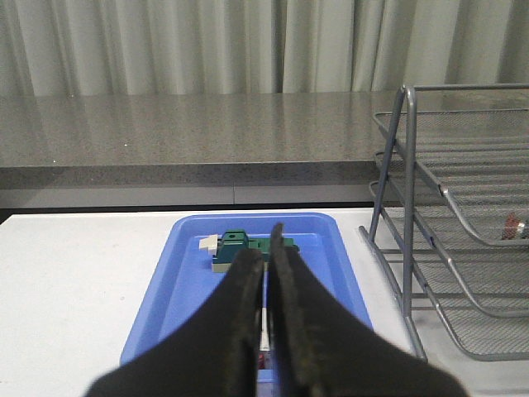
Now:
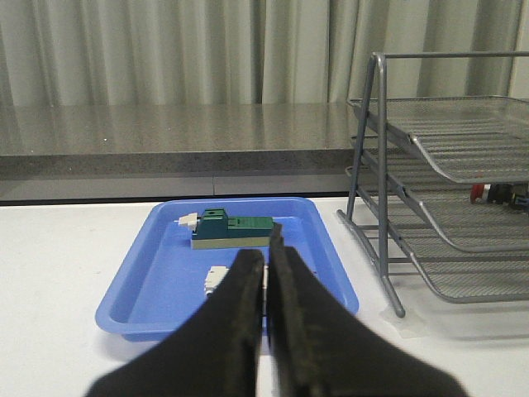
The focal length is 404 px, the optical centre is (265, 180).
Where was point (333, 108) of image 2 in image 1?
[356, 100]
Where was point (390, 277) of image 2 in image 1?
[413, 313]
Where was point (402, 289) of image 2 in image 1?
[424, 327]
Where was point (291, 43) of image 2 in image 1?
[314, 29]
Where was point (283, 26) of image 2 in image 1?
[306, 12]
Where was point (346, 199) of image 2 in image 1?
[369, 214]
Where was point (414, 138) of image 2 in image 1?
[444, 190]
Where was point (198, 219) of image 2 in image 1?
[219, 241]
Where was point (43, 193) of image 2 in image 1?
[67, 202]
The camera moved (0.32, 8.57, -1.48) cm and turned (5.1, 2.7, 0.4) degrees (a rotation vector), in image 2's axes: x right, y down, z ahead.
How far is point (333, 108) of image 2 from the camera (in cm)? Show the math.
Same point in image 1: (356, 100)
Lens distortion: small
Corrected for the turn = (356, 100) rotated by (-5.1, -2.7, -0.4) degrees = (335, 137)
Parallax in y = 137 - 108 = 29 px
Pixels from centre = 137 - 180 = -43 px
Depth = (focal length · move down - pixels from centre · move ahead) / parallax = (404 · 8.57 - (-43) · (-1.48)) / 29 = (3462.28 - 63.64) / 29 = 3398.64 / 29 = 117.2 cm
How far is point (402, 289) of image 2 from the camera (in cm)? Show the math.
Same point in image 1: (424, 327)
Lens distortion: small
Corrected for the turn = (424, 327) rotated by (-5.1, -2.7, -0.4) degrees = (409, 365)
Parallax in y = 365 - 289 = 76 px
Pixels from centre = 365 - 180 = 185 px
Depth = (focal length · move down - pixels from centre · move ahead) / parallax = (404 · 8.57 - 185 · (-1.48)) / 76 = (3462.28 - (-273.8)) / 76 = 3736.08 / 76 = 49.2 cm
